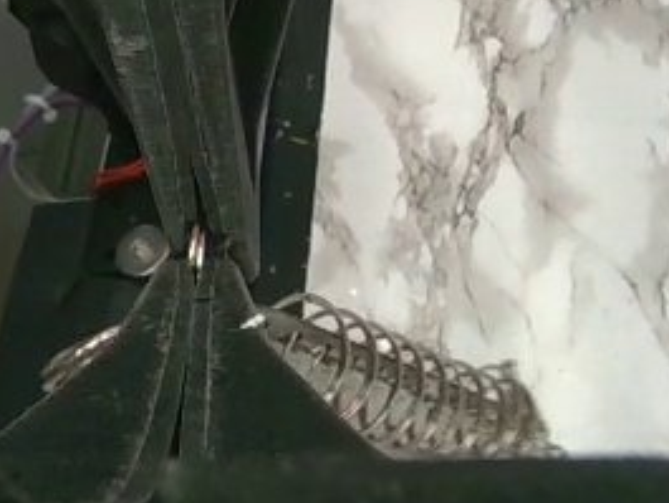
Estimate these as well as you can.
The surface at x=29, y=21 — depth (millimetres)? approximately 445 mm
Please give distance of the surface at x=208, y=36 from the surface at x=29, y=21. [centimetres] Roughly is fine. approximately 34 cm
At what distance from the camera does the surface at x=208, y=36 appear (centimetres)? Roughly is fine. approximately 14 cm
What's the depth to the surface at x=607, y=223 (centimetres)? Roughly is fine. approximately 45 cm
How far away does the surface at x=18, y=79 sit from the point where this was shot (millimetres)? approximately 603 mm
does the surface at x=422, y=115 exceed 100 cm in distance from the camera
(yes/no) no
